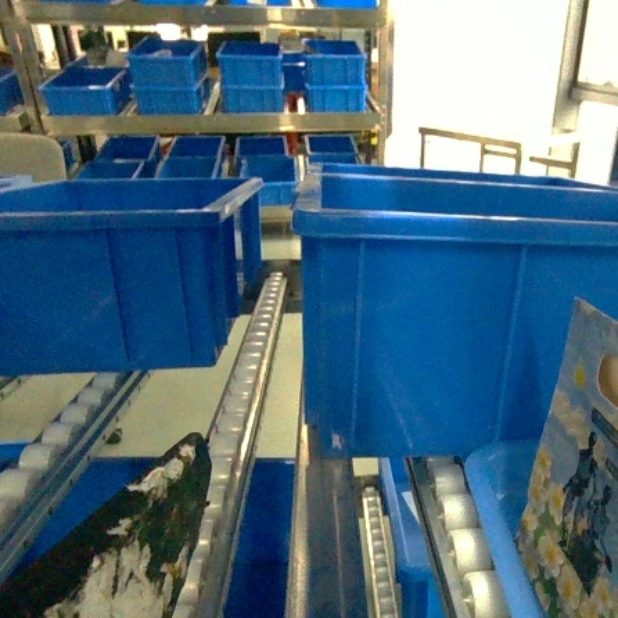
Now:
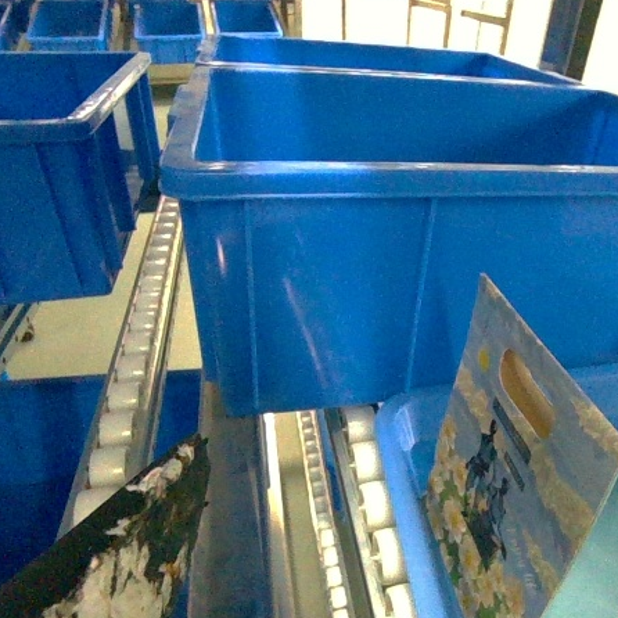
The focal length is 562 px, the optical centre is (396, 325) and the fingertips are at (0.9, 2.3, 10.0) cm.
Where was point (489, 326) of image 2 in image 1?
[585, 341]
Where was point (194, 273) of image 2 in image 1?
[309, 308]
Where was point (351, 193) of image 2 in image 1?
[451, 237]
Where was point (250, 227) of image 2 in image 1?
[363, 263]
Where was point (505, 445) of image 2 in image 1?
[606, 452]
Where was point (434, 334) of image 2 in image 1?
[523, 386]
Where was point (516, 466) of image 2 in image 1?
out of view
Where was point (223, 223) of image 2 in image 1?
[341, 260]
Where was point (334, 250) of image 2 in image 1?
[433, 291]
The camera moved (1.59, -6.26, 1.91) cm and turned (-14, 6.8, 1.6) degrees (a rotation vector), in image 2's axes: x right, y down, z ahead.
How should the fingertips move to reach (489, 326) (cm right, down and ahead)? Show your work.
Match in image 1: (585, 341)
Lens distortion: small
With the camera's turn undone = (585, 341) rotated by (14, -6.8, -1.6) degrees = (515, 199)
Parallax in y = 199 − 326 = -127 px
Pixels from centre = 199 − 325 = -126 px
Depth = (focal length × move down − pixels from centre × move ahead) / parallax = (562 × (-6.26) − (-126) × 1.91) / (-127) = (-3518.12 − (-240.66)) / (-127) = -3277.46 / (-127) = 25.8 cm
Right of the camera = (x − centre x) × depth / focal length = (489 − 396) × 25.8 / 562 = 4.3 cm
Down from the camera = (y − centre y) × depth / focal length = (326 − 325) × 25.8 / 562 = 0.0 cm
From the fingertips = (right, down, depth) − fingertips = (4.3, 0.0, 25.8) − (0.9, 2.3, 10.0) = (3.4, -2.3, 15.8) cm
Between the fingers? no
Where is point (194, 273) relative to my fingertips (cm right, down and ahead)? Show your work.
Match in image 1: (309, 308)
Lens distortion: small
With the camera's turn undone = (309, 308) rotated by (14, -6.8, -1.6) degrees = (232, 168)
Parallax in y = 168 − 273 = -105 px
Pixels from centre = 168 − 325 = -157 px
Depth = (focal length × move down − pixels from centre × move ahead) / parallax = (562 × (-6.26) − (-157) × 1.91) / (-105) = (-3518.12 − (-299.87)) / (-105) = -3218.25 / (-105) = 30.6 cm
Right of the camera = (x − centre x) × depth / focal length = (194 − 396) × 30.6 / 562 = -11.0 cm
Down from the camera = (y − centre y) × depth / focal length = (273 − 325) × 30.6 / 562 = -2.8 cm
From the fingertips = (right, down, depth) − fingertips = (-11.0, -2.8, 30.6) − (0.9, 2.3, 10.0) = (-11.9, -5.1, 20.6) cm
Between the fingers? no
